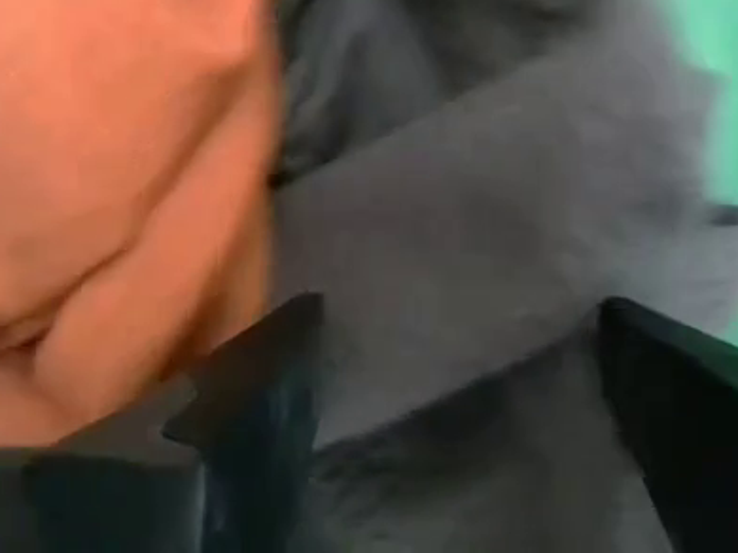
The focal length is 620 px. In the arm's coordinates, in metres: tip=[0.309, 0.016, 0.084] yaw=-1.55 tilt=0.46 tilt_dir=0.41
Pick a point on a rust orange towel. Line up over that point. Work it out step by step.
Rust orange towel: pixel (35, 72)
Spot straight below the gripper: (465, 321)
Offset right in the image ≈ -0.060 m
Offset up in the image ≈ 0.039 m
Image right, in the arm's axes = (cos(yaw), sin(yaw)) = (cos(-1.55), sin(-1.55)) = (0.021, -1.000)
Image up, in the arm's axes = (-sin(yaw), cos(yaw)) = (1.000, 0.021)
Move = offset right · image right + offset up · image up = -0.060 · (0.021, -1.000) + 0.039 · (1.000, 0.021) = (0.038, 0.061) m
New position = tip + move = (0.309, 0.016) + (0.038, 0.061) = (0.347, 0.077) m
Length of the move = √(0.038² + 0.061²) = 0.072 m
Lined up before the move (within 0.02 m)? 0.072 ≥ 0.02, so no
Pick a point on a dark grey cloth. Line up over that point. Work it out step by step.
Dark grey cloth: pixel (494, 201)
Spot straight below the gripper: (465, 321)
Offset right in the image ≈ 0.005 m
Offset up in the image ≈ 0.021 m
Image right, in the arm's axes = (cos(yaw), sin(yaw)) = (cos(-1.55), sin(-1.55)) = (0.021, -1.000)
Image up, in the arm's axes = (-sin(yaw), cos(yaw)) = (1.000, 0.021)
Move = offset right · image right + offset up · image up = 0.005 · (0.021, -1.000) + 0.021 · (1.000, 0.021) = (0.021, -0.005) m
New position = tip + move = (0.309, 0.016) + (0.021, -0.005) = (0.330, 0.011) m
Length of the move = √(0.021² + (-0.005)²) = 0.022 m
Lined up before the move (within 0.02 m)? 0.022 ≥ 0.02, so no
